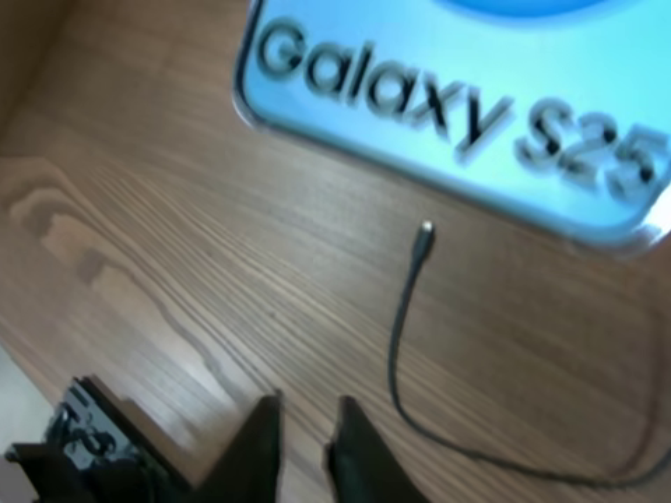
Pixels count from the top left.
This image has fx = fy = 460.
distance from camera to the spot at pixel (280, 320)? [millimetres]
~435 mm

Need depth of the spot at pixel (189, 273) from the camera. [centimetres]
~48.6 cm

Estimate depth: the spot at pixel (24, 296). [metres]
~0.578 m

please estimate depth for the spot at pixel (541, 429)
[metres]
~0.340 m

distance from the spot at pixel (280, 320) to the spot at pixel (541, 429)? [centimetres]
~23.4 cm

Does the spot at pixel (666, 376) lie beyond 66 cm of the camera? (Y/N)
N

